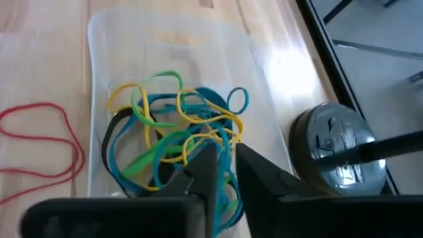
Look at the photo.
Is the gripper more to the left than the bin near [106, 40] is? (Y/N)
N
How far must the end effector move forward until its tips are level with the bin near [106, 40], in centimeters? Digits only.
15.6
